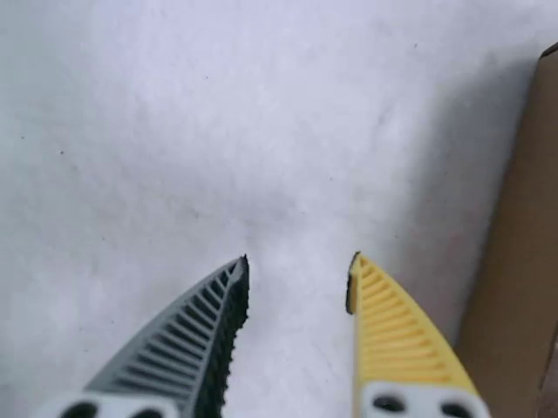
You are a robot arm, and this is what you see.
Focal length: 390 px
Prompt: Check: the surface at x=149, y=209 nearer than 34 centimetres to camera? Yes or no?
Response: Yes.

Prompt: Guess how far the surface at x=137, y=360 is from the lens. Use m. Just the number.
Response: 0.085

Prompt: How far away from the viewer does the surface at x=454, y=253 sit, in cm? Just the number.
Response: 15.2

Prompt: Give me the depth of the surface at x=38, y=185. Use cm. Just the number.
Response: 15.4

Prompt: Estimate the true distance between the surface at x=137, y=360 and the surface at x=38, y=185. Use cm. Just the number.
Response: 10.3

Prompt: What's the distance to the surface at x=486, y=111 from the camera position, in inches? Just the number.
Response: 5.9

